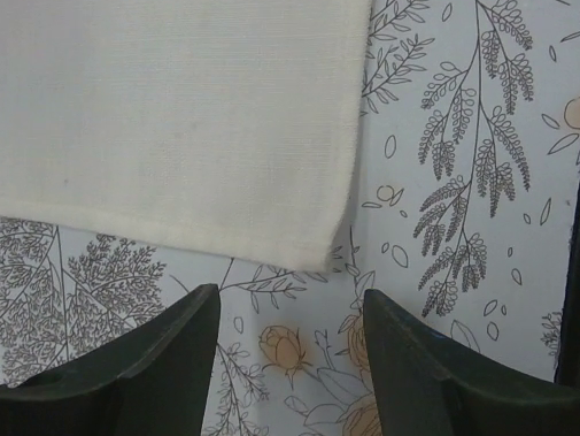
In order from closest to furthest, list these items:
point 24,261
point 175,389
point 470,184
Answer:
1. point 175,389
2. point 470,184
3. point 24,261

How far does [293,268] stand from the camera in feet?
0.57

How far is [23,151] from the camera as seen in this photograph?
7.87 inches

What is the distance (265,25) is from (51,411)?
0.15 meters

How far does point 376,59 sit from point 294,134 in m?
0.04

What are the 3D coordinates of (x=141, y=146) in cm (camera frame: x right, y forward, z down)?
(-6.0, 18.5, -2.9)

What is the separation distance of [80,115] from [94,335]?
96 millimetres

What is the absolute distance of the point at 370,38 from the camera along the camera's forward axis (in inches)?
6.29

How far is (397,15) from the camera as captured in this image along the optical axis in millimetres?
157

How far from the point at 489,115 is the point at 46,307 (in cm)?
20.3

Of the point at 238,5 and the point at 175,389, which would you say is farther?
the point at 238,5

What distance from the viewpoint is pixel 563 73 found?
14.5 centimetres

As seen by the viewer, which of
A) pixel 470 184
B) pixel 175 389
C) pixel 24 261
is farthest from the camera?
pixel 24 261

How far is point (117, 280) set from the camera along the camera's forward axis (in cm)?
19.6

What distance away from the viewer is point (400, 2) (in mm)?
156

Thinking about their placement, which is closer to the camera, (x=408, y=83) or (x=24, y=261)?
(x=408, y=83)

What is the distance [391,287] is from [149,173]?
0.11 metres

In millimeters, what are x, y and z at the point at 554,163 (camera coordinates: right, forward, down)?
(88, 149, -18)

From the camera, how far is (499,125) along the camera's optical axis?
152 millimetres

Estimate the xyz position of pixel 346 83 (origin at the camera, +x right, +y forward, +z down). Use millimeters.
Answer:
(20, 162, -47)

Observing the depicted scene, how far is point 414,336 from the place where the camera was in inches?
3.85

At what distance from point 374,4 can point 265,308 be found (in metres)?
0.12

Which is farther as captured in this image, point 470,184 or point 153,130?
point 153,130
